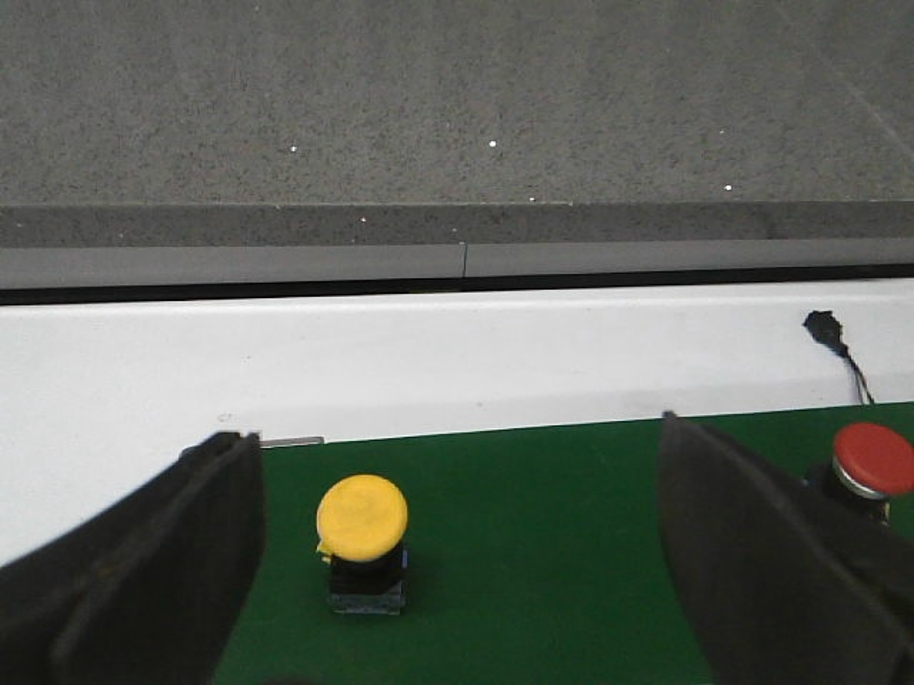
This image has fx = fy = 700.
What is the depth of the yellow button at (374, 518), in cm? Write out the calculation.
Physical size ≈ 3.6 cm
Edges: (317, 518), (406, 518)
Size in the image = 406 − 317 = 89 px
Distance = focal length × physical size / size in the image = 700 × 3.6 / 89 = 28.3 cm
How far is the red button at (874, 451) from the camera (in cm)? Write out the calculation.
Physical size ≈ 3.3 cm
Edges: (874, 424), (874, 490)
Size in the image = 490 − 424 = 66 px
Distance = focal length × physical size / size in the image = 700 × 3.3 / 66 = 35.0 cm
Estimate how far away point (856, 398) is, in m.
0.527
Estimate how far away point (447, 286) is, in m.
0.595
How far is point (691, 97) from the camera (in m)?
0.642
